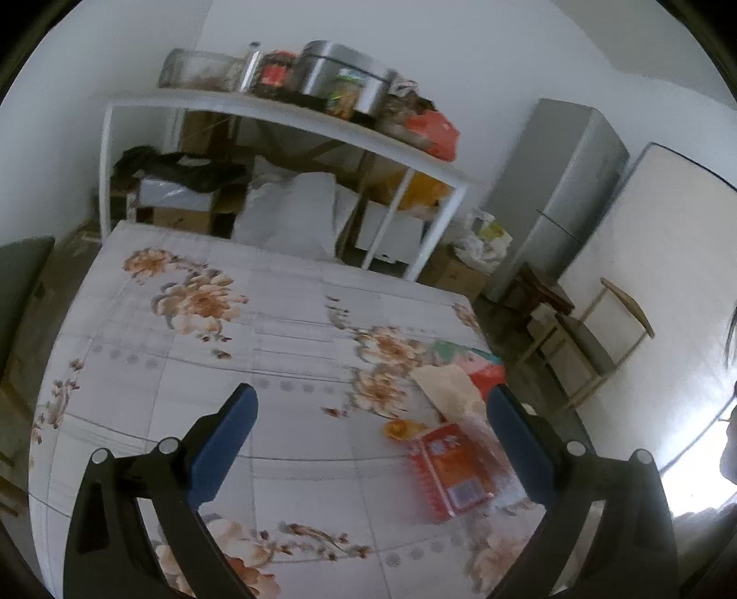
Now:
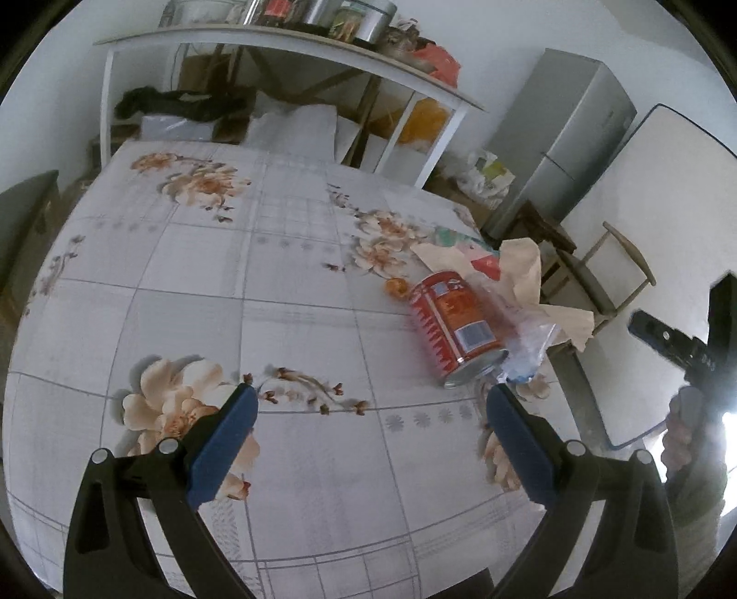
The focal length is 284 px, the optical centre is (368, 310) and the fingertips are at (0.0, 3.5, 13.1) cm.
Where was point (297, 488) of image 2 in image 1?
out of view
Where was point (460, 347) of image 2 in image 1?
[453, 505]
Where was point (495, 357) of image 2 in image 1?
[485, 502]
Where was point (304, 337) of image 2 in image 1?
[311, 493]
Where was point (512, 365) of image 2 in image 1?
[501, 497]
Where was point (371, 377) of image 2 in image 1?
[372, 524]
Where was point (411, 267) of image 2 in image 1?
[410, 398]
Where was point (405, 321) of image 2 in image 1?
[402, 464]
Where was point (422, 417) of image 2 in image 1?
[417, 552]
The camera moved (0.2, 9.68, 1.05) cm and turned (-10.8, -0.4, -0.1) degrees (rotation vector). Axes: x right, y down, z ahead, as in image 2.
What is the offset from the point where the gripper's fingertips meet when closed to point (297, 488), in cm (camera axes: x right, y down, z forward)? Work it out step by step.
In image 1: out of view, so can't triangulate
Depth by eye ≈ 14.4 cm
Right of the camera ≈ -4.3 cm
Down from the camera ≈ 10.9 cm
From the fingertips = (right, down, depth) − fingertips = (-4.3, 10.9, 14.4) − (0.0, 3.5, 13.1) = (-4.3, 7.4, 1.3) cm
Between the fingers? no
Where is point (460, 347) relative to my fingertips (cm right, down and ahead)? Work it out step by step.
In image 1: (453, 505)
Lens distortion: too large to triangulate
Depth by eye ≈ 20.6 cm
Right of the camera ≈ 7.0 cm
Down from the camera ≈ 2.9 cm
From the fingertips = (right, down, depth) − fingertips = (7.0, 2.9, 20.6) − (0.0, 3.5, 13.1) = (7.0, -0.6, 7.5) cm
Between the fingers? no
